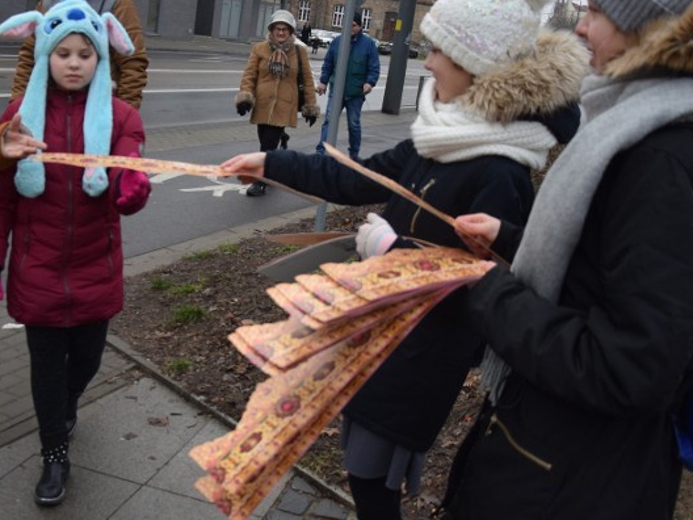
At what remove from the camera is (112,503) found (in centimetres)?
360

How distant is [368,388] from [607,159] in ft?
3.44

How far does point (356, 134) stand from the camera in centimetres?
1294

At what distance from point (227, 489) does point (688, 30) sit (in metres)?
1.23

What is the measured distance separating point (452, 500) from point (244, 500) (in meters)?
0.54

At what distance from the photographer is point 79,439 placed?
407 cm

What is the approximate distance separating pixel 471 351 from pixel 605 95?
90cm

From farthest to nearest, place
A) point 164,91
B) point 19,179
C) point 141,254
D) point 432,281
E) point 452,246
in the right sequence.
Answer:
point 164,91 > point 141,254 > point 19,179 > point 452,246 > point 432,281

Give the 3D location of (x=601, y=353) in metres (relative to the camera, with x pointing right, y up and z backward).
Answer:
(0.46, -0.17, -1.66)

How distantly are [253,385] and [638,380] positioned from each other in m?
3.22

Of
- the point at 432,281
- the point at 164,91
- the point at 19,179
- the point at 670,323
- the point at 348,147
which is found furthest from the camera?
the point at 164,91

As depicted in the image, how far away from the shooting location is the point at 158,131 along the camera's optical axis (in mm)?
13912

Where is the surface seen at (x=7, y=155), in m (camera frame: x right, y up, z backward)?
(-1.13, 0.35, -2.93)

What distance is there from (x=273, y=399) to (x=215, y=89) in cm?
2022

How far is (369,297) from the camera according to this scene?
1822 millimetres

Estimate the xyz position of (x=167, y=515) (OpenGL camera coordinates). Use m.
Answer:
(-0.72, -1.02, -3.57)

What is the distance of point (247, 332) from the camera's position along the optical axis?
1.88 meters

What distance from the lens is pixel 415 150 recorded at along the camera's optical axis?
2.73 meters

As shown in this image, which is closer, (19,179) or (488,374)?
(488,374)

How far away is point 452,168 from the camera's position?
2.47m

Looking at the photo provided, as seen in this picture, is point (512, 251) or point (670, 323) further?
point (512, 251)

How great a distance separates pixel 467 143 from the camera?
7.94ft
